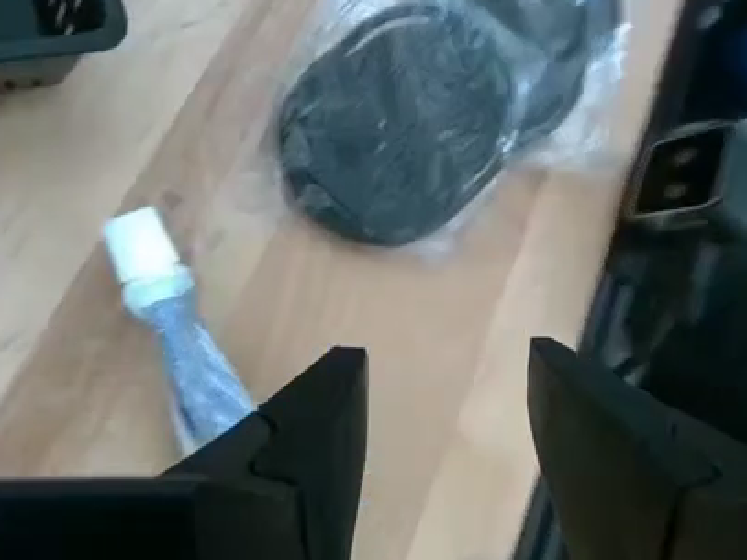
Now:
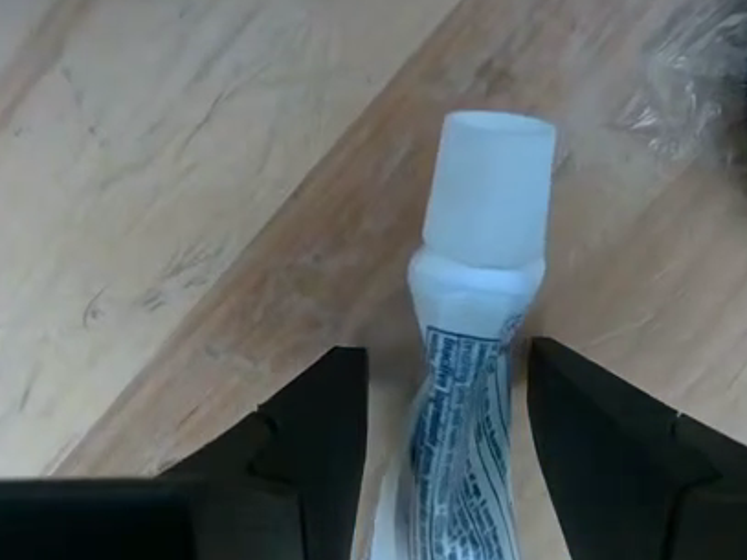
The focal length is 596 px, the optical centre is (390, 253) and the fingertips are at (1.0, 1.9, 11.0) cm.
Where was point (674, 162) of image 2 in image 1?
[272, 220]
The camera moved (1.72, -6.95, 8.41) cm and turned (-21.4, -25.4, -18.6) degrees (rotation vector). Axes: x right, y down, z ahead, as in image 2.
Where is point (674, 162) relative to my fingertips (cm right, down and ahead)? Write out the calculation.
Same point in image 1: (272, 220)
Lens distortion: small
Corrected for the turn = (272, 220) rotated by (21.4, 25.4, 18.6) degrees = (601, -17)
Parallax in y = -17 - 162 = -179 px
Pixels from centre = -17 - 253 = -270 px
Depth = (focal length * move down - pixels from centre * move ahead) / parallax = (596 * (-6.95) - (-270) * 8.41) / (-179) = (-4142.2 - (-2270.7)) / (-179) = -1871.5 / (-179) = 10.5 cm
Right of the camera = (x - centre x) * depth / focal length = (674 - 390) * 10.5 / 596 = 5.0 cm
Down from the camera = (y - centre y) * depth / focal length = (162 - 253) * 10.5 / 596 = -1.6 cm
From the fingertips = (right, down, depth) - fingertips = (5.0, -1.6, 10.5) - (1.0, 1.9, 11.0) = (4.0, -3.5, -0.5) cm
Would the fingertips close on that exact spot? no
